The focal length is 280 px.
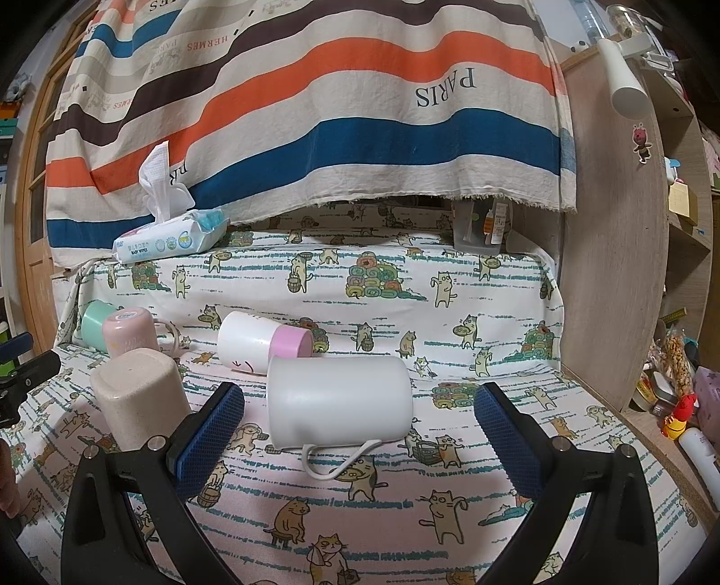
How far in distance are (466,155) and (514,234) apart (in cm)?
20.3

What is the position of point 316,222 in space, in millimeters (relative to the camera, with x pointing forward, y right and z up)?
(509, -84, 154)

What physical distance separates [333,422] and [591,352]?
1.183 ft

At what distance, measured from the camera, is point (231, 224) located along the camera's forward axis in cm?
45.5

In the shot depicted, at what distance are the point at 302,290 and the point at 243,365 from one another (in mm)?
127

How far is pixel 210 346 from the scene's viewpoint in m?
0.401

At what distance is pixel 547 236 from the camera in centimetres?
37.8

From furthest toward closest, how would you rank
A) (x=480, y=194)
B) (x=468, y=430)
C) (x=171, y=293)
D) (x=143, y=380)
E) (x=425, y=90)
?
(x=171, y=293) → (x=425, y=90) → (x=480, y=194) → (x=468, y=430) → (x=143, y=380)

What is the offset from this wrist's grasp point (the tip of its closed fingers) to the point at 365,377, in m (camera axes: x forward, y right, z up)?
(0.080, 0.003, -0.020)

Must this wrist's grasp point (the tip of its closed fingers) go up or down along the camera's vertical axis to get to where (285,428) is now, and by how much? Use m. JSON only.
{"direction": "down", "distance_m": 0.059}

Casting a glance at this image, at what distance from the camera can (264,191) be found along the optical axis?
402 millimetres

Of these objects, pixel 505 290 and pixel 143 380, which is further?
pixel 505 290

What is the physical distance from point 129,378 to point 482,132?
16.52 inches

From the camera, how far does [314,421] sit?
0.190 m

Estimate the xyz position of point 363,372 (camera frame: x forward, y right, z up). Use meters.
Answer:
(0.212, 0.003, -0.054)

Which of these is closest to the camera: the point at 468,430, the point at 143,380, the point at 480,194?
the point at 143,380

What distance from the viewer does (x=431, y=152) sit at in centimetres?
35.2

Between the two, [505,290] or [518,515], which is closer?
[518,515]

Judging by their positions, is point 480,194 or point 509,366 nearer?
point 480,194

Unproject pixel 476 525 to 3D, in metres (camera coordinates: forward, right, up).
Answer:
(0.136, 0.083, -0.157)

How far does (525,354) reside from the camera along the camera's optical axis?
1.318 ft

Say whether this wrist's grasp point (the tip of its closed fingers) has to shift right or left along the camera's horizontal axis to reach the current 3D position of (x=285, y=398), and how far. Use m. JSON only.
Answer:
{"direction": "left", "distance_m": 0.056}

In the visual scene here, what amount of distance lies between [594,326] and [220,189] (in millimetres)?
628

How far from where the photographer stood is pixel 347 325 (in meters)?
0.392

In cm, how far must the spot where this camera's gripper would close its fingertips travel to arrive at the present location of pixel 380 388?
8.0

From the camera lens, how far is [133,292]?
382 mm

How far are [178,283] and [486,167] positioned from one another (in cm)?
46.5
